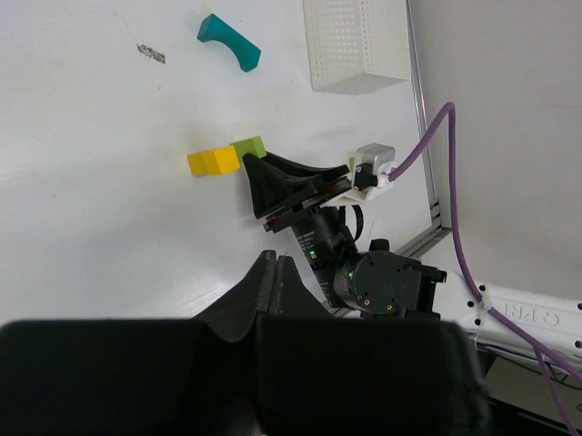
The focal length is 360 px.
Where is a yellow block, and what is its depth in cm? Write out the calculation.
Location: (221, 161)
Edges: (205, 165), (237, 155)
Span in pixels = √((237 − 205)² + (165 − 155)²) = 34 px
Actual span ≈ 3.4 cm
Distance from the camera = focal length × actual span / span in pixels = 360 × 3.4 / 34 = 36.0 cm
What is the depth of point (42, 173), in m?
0.321
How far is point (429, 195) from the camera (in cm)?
83.1
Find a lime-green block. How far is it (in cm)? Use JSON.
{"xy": [251, 145], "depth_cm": 41.9}
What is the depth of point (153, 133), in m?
0.388
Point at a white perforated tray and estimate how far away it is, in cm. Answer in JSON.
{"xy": [356, 36], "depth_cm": 47.3}
